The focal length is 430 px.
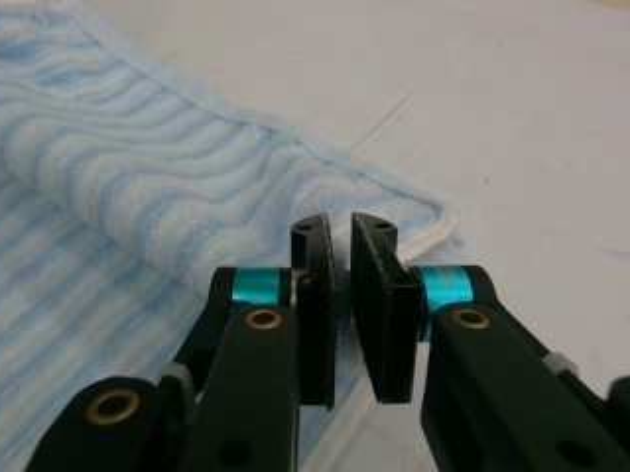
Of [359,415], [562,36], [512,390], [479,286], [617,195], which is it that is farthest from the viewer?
[562,36]

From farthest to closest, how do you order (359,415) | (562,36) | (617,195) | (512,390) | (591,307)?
(562,36)
(617,195)
(591,307)
(359,415)
(512,390)

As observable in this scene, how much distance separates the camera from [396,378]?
8.1 centimetres

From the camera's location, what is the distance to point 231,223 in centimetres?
16.4

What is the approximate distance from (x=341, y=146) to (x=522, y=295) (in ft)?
0.343

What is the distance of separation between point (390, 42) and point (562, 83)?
9.9cm

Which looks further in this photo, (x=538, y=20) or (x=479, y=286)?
(x=538, y=20)

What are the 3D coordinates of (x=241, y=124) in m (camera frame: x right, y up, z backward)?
(-0.038, 0.057, -0.216)

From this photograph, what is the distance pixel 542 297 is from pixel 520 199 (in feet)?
0.157

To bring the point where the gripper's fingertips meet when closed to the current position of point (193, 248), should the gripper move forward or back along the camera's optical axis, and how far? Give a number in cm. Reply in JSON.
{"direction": "forward", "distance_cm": 3.2}

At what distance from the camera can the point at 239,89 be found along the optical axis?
9.53 inches

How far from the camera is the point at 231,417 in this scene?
0.050 m

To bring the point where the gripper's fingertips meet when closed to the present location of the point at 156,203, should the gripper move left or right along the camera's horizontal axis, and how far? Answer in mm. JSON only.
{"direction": "left", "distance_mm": 64}

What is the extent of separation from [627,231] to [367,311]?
0.144 meters

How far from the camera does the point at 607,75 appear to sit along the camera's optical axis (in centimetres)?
23.9

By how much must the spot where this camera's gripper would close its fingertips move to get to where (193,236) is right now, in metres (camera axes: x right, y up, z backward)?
(-0.046, 0.006, -0.035)

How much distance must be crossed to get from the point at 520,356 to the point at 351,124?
0.573 ft

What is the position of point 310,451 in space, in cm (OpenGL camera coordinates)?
(-0.2, -6.5, -12.9)

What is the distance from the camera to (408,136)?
0.703 feet

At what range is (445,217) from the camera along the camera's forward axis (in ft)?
0.584

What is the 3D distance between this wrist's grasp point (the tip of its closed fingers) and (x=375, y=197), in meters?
0.072

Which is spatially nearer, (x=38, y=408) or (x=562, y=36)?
(x=38, y=408)

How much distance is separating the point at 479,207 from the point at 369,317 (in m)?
0.117

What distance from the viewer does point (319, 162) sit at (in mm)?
188

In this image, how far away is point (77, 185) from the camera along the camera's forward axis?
0.549ft

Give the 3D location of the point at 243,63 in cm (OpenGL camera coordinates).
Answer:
(-4.4, 10.5, -25.8)
